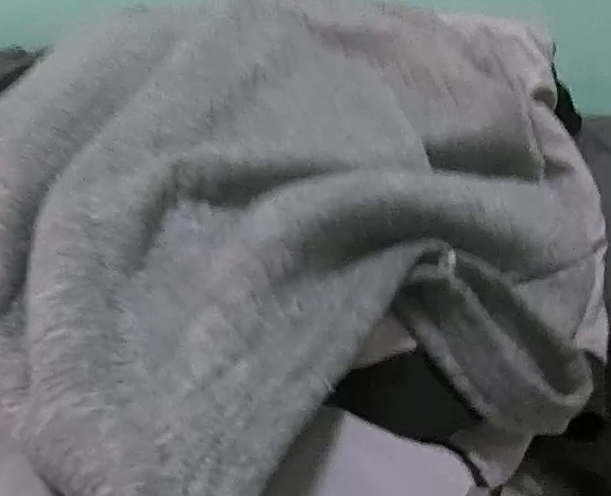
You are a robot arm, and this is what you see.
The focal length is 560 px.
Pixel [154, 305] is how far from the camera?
~15.8 cm
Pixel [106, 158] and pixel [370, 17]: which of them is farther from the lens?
pixel [370, 17]
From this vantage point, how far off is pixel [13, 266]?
~17.0 cm
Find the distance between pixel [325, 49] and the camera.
~33.6 cm
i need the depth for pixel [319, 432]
~16.9 cm
